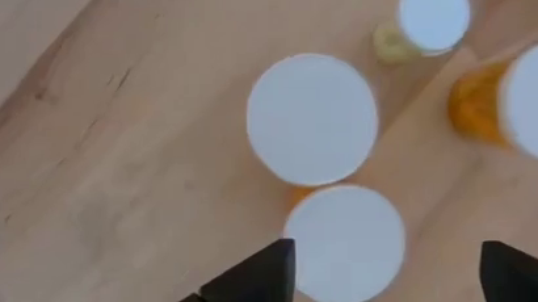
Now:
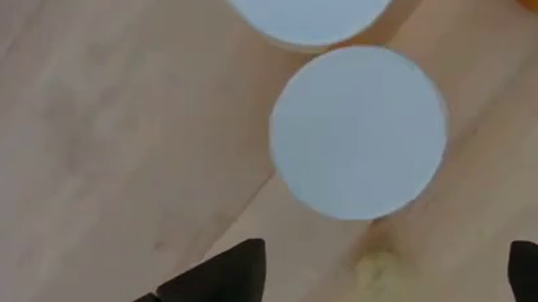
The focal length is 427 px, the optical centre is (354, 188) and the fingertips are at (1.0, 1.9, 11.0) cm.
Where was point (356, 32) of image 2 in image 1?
[341, 178]
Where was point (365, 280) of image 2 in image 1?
out of view
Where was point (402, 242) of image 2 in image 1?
out of view
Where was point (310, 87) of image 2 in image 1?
[311, 215]
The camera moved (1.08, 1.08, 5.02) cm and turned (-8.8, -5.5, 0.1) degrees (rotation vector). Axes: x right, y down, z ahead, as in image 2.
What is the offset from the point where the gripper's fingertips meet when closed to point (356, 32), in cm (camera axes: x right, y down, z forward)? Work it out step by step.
Match in image 1: (341, 178)
Lens distortion: small
Without the rotation = (341, 178) rotated by (8.8, 5.5, -0.1) degrees = (382, 111)
Shift in y = 111 - 32 = 79 px
Pixels from centre = 111 - 188 = -77 px
Depth = (focal length × move down - pixels from centre × move ahead) / shift = (427 × 1.08 - (-77) × 5.02) / 79 = (461.16 - (-386.54)) / 79 = 847.7 / 79 = 10.7 cm
Right of the camera = (x - centre x) × depth / focal length = (356 - 354) × 10.7 / 427 = 0.1 cm
Down from the camera = (y - centre y) × depth / focal length = (32 - 188) × 10.7 / 427 = -3.9 cm
Offset = (right, down, depth) - fingertips = (0.1, -3.9, 10.7) - (1.0, 1.9, 11.0) = (-0.9, -5.8, -0.3) cm
Between the fingers? no
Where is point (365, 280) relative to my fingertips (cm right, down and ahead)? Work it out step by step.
Match in image 1: out of view, so can't triangulate
Depth by eye ≈ 19.7 cm
Right of the camera = (x - centre x) × depth / focal length = (365 - 354) × 19.7 / 427 = 0.5 cm
Down from the camera = (y - centre y) × depth / focal length = (280 - 188) × 19.7 / 427 = 4.2 cm
Offset = (right, down, depth) - fingertips = (0.5, 4.2, 19.7) - (1.0, 1.9, 11.0) = (-0.5, 2.3, 8.7) cm
Between the fingers? no
